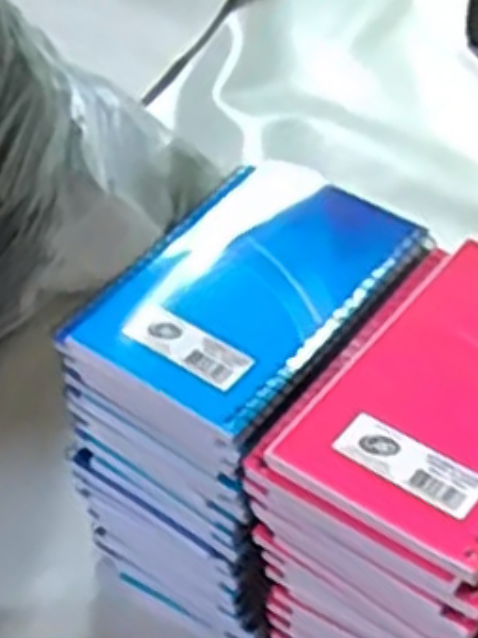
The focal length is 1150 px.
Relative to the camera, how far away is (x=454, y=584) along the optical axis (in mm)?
361

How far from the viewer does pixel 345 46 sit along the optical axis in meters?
0.835

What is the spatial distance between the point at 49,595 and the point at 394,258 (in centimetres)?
23.5

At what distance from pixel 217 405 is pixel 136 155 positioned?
0.273 metres

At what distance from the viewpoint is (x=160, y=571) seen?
0.532 meters

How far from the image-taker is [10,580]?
569 millimetres

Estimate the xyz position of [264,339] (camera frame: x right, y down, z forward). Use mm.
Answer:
(9, 8, 435)

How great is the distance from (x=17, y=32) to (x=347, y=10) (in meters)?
0.368

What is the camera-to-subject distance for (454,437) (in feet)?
1.285

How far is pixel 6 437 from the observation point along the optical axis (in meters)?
0.618

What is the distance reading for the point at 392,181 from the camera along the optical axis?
718 mm

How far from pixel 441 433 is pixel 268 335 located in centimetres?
7.9

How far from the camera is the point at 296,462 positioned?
38.6 centimetres

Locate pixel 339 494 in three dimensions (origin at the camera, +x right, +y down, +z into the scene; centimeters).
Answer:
(3.3, 5.8, 38.1)

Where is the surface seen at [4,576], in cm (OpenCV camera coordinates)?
(-11.9, 13.0, 57.0)

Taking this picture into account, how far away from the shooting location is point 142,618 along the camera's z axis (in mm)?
534

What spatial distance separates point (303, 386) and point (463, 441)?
0.208 ft

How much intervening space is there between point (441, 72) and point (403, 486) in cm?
49.7
